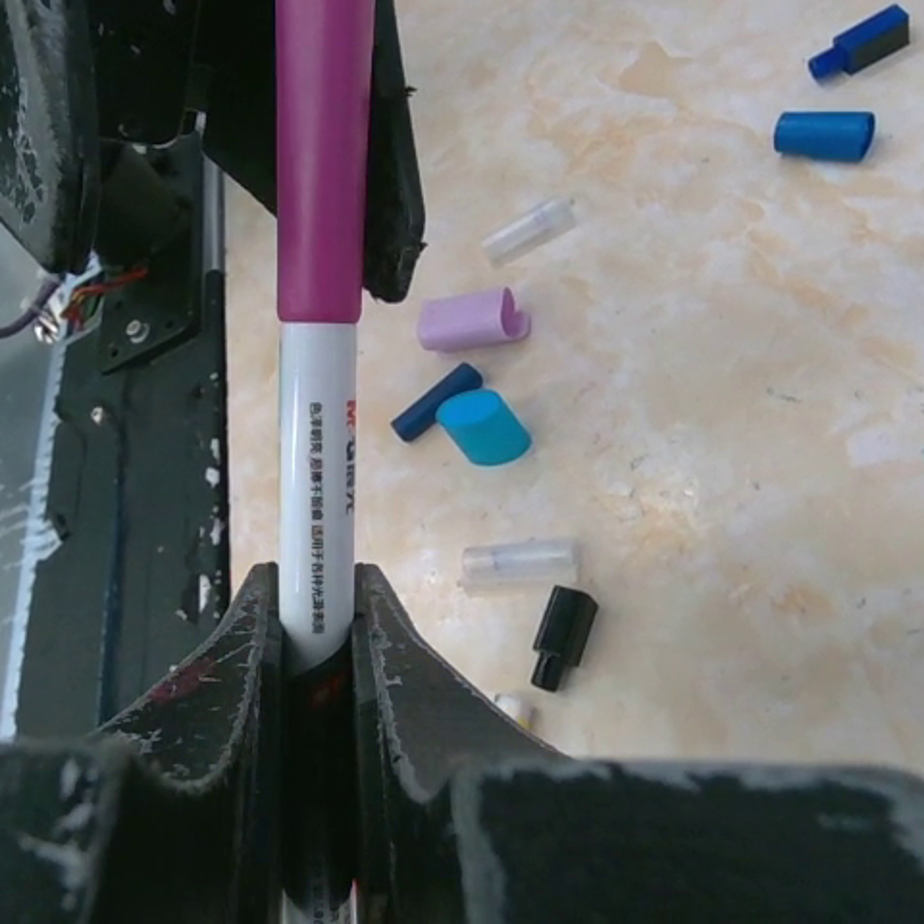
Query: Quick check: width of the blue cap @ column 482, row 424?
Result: 2.4 cm.
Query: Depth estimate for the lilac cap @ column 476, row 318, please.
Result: 34.1 cm.
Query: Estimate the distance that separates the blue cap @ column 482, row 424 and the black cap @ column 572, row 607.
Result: 7.3 cm.
